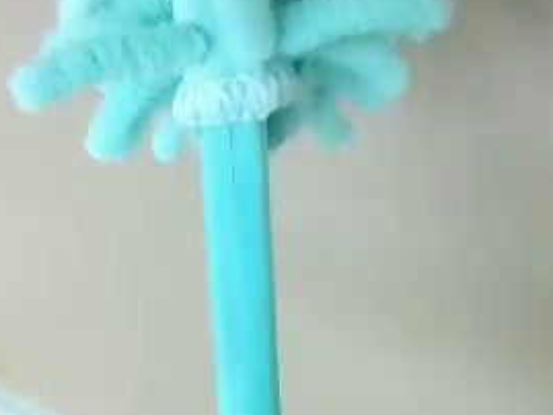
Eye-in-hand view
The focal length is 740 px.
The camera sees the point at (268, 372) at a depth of 10.9 cm.
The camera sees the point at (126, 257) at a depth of 33.9 cm.
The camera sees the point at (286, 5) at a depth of 10.7 cm.
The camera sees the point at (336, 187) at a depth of 28.5 cm.
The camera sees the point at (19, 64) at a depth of 33.4 cm.
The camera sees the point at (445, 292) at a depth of 27.8 cm.
